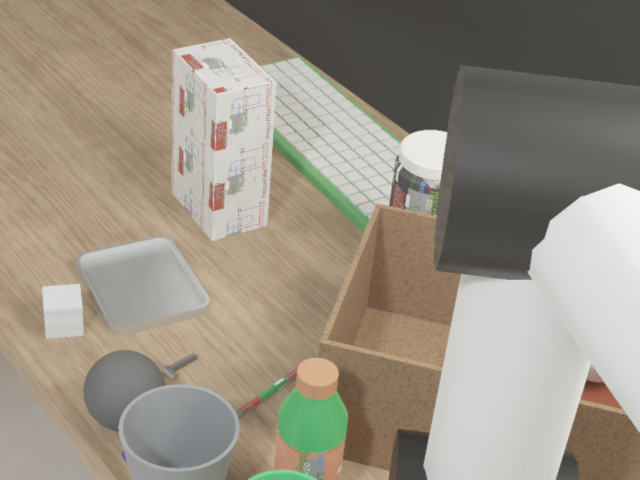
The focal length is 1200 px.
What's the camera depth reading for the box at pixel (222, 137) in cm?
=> Approximately 115 cm.
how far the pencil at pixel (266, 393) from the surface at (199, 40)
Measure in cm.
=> It comes to 66 cm.
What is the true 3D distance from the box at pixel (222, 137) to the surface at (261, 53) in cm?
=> Around 42 cm, point to point.
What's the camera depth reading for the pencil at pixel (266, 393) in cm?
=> Close to 104 cm.
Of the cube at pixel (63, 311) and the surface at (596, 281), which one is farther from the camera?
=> The more distant is the cube at pixel (63, 311).
